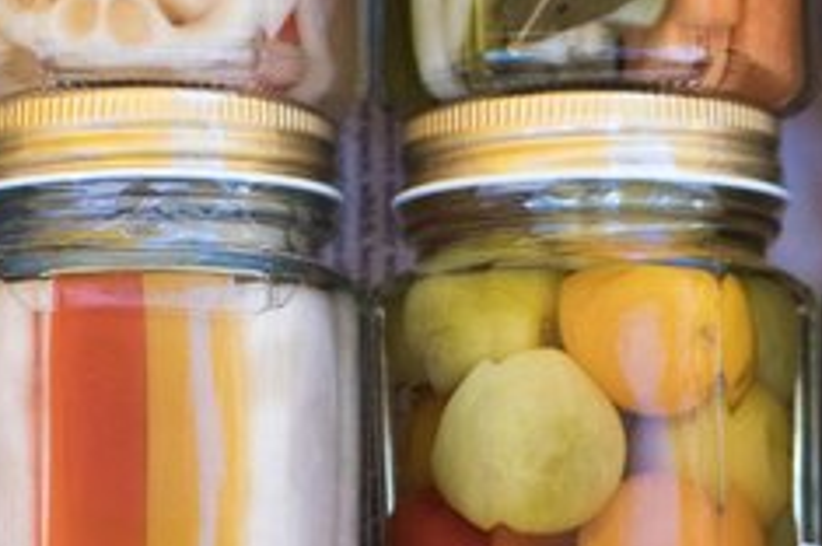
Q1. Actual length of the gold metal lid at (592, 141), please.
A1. 0.066 meters

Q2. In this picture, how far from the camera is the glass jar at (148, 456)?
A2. 1.015 meters

